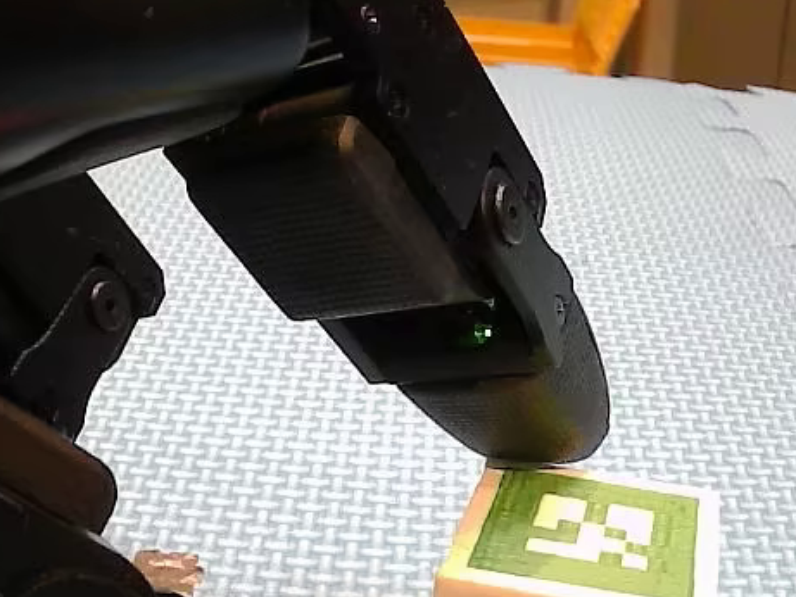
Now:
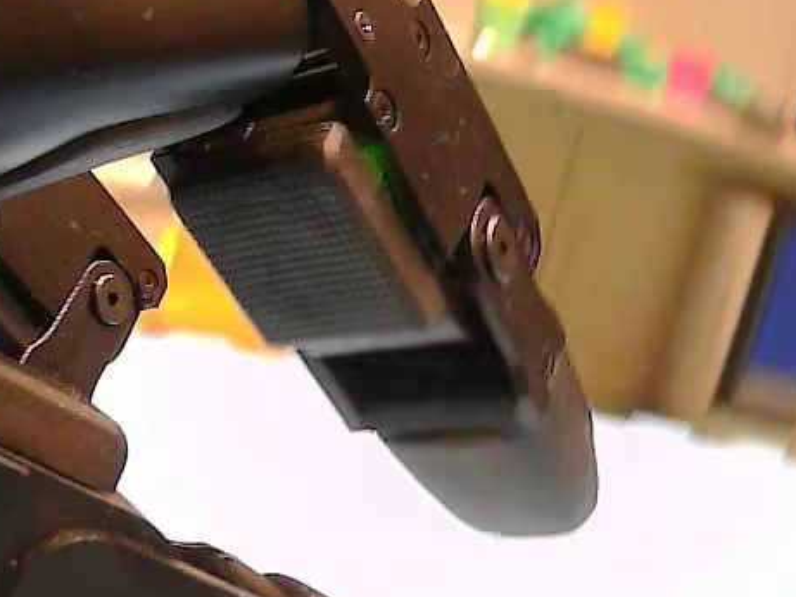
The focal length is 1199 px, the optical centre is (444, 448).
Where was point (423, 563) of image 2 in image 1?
[594, 272]
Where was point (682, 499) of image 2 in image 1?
out of view
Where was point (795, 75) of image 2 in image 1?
out of view
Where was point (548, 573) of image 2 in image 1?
[731, 279]
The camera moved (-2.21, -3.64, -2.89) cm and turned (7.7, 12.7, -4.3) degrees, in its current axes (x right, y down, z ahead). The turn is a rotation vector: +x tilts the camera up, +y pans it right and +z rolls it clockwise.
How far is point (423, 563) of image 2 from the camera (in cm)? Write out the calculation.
In image 1: (594, 272)
Lens distortion: small
Without the rotation = (594, 272) rotated by (-7.7, -12.7, 4.3) degrees = (333, 437)
Parallax in y = 437 - 563 = -126 px
Pixels from centre = 437 - 448 = -11 px
Depth = (focal length * move down - pixels from centre * move ahead) / parallax = (1199 * (-3.64) - (-11) * (-2.89)) / (-126) = (-4364.36 - 31.79) / (-126) = -4396.15 / (-126) = 34.9 cm
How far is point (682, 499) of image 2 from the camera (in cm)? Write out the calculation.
In image 1: out of view, so can't triangulate
Estimated depth: about 41.7 cm
